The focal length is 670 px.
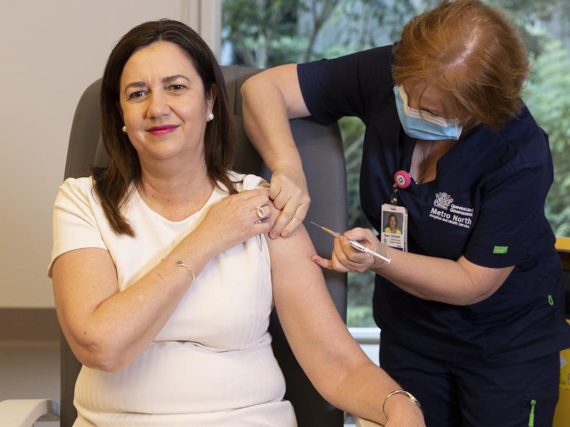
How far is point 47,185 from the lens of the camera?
2744mm

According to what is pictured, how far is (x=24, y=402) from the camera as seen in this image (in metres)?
1.40

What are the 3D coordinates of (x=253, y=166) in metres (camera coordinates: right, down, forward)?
(-0.08, -0.12, 1.70)

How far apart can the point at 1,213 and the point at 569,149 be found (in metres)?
2.51

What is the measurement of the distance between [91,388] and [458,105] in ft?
3.11

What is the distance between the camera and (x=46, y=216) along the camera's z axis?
2.77m

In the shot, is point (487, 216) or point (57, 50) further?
point (57, 50)

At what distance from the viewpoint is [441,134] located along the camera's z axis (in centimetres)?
148

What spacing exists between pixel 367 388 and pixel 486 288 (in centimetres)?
40

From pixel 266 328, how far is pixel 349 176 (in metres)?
1.71

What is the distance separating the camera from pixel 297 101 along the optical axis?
1663 mm

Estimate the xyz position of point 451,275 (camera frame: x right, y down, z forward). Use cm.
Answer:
(37, 14, 151)

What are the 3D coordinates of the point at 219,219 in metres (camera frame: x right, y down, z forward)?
(-0.13, 0.01, 1.37)

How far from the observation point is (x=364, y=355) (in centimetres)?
142

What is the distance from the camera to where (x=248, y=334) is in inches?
55.8

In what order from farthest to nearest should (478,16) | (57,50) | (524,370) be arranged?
(57,50) > (524,370) > (478,16)

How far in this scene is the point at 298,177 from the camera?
1.50m

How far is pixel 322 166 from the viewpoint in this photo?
65.0 inches

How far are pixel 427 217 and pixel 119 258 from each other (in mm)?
713

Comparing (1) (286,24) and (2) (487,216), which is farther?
(1) (286,24)

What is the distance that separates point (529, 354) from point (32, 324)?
2.39m

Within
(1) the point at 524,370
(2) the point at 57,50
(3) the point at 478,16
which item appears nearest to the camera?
(3) the point at 478,16

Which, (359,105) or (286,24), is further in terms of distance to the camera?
(286,24)
